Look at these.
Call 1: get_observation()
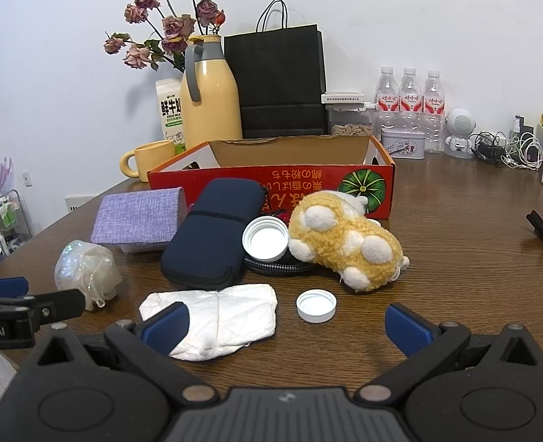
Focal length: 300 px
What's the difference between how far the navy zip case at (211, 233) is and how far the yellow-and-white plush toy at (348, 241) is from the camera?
4.4 centimetres

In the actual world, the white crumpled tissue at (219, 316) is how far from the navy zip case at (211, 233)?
8.5 centimetres

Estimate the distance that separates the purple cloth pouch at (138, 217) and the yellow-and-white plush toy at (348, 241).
21.2 centimetres

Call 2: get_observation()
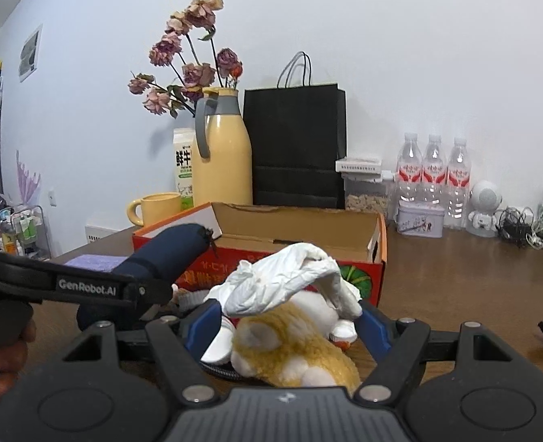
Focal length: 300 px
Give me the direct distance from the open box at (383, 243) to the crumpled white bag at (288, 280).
24.6 centimetres

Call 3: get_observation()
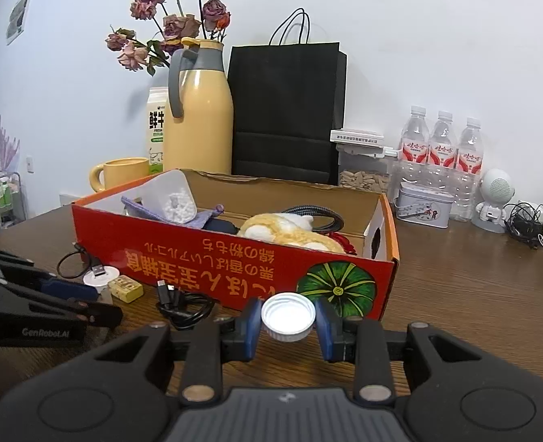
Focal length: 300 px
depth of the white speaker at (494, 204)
51.3 centimetres

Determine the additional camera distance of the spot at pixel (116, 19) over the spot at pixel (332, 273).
59.4 centimetres

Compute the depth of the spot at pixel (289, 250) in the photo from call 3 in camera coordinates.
21.1 centimetres

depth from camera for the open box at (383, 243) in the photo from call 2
33.5 centimetres

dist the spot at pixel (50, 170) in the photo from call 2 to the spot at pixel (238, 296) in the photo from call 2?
179.0 centimetres

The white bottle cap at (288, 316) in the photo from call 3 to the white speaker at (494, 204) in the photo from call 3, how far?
61.0 centimetres

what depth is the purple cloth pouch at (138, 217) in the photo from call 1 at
29.6 centimetres

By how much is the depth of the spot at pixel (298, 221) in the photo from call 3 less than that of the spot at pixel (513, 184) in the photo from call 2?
27.0 centimetres

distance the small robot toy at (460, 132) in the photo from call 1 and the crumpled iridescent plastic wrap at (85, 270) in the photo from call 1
81.9 centimetres

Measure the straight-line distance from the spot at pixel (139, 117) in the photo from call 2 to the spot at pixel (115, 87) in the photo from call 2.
21.9 centimetres

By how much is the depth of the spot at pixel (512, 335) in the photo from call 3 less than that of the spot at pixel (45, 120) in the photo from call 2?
110.5 centimetres

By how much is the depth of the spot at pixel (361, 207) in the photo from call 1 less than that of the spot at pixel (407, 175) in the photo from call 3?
28.0 centimetres

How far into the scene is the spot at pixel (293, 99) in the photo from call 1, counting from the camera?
69.0 centimetres

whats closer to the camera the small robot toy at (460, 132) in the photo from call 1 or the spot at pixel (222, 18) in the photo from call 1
the spot at pixel (222, 18) in the photo from call 1

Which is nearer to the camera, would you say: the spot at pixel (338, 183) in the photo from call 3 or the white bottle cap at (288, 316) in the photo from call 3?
the white bottle cap at (288, 316) in the photo from call 3

